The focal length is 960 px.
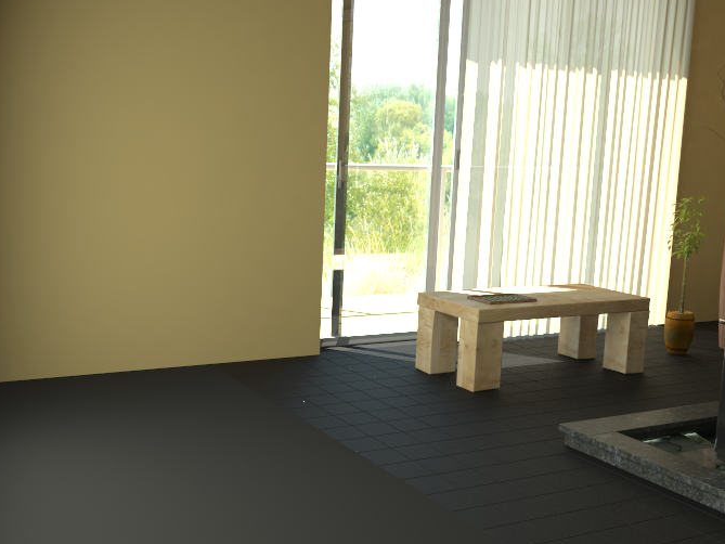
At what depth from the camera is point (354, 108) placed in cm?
532

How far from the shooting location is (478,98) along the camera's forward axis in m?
5.48

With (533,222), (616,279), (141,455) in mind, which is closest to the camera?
(141,455)

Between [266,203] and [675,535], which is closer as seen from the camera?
[675,535]

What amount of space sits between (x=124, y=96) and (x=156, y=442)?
1737mm

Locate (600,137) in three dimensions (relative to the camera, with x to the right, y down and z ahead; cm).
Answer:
(146, -83, 599)

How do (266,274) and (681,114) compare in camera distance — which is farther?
(681,114)

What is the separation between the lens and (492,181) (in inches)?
221

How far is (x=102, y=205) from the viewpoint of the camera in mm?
4508

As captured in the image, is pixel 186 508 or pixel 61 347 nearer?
pixel 186 508

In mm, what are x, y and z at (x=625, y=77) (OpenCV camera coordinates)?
(1615, -1194, 6009)

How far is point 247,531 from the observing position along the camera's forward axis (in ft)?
9.40

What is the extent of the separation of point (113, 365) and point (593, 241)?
308 cm

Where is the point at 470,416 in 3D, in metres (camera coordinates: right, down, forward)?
(0.47, 0.63, 4.18)

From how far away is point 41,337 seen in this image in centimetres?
445

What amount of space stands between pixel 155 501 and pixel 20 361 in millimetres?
1672

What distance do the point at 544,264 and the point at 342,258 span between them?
130cm

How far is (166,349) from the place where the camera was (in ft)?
15.7

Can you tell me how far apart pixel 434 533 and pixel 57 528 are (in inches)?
44.5

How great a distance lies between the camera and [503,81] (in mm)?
5534

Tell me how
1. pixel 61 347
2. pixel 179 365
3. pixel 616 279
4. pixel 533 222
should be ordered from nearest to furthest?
pixel 61 347, pixel 179 365, pixel 533 222, pixel 616 279

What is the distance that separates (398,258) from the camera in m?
5.60

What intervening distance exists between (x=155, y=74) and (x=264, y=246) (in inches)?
40.5
